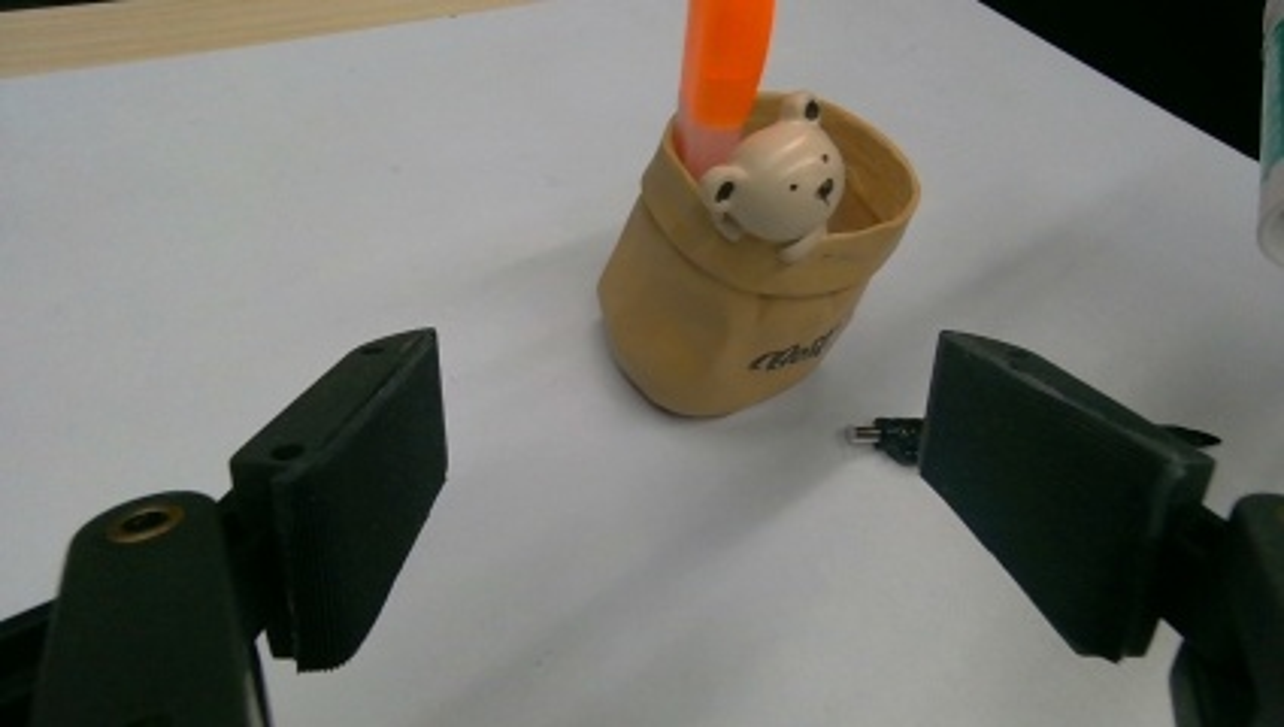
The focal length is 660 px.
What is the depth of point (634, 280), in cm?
19.9
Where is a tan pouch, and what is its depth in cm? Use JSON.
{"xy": [725, 316], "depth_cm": 17.9}
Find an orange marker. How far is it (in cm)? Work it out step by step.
Pixel: (716, 83)
Opposite edges: (683, 83), (756, 91)
Span in the image = sqrt((756 - 683)^2 + (91 - 83)^2) = 73 px
Physical span ≈ 1.7 cm
Depth = focal length * physical span / span in the image = 660 * 1.7 / 73 = 15.4 cm
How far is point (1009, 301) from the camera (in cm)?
28.6
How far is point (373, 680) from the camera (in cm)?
15.6
